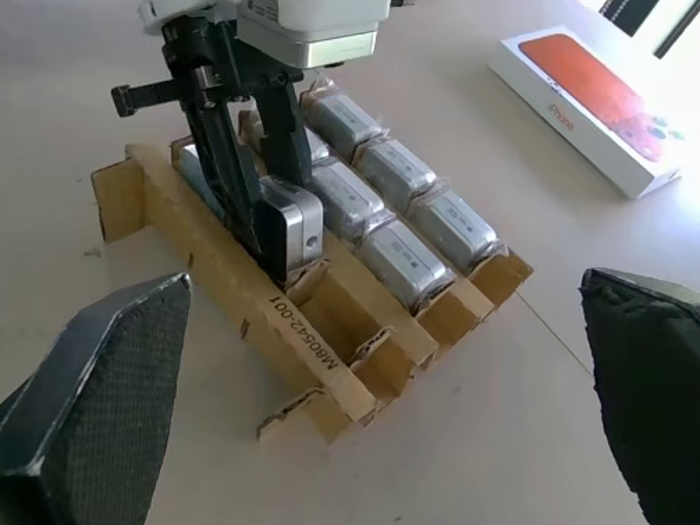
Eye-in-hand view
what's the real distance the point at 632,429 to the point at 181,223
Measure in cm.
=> About 23.7 centimeters.
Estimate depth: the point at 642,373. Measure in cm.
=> About 8.1 centimeters.
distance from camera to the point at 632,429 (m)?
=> About 0.084 meters.
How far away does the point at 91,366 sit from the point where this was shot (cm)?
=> About 6.5 centimeters.
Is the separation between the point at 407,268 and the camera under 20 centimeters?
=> Nope.
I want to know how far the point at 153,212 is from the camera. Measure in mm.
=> About 294 millimeters.
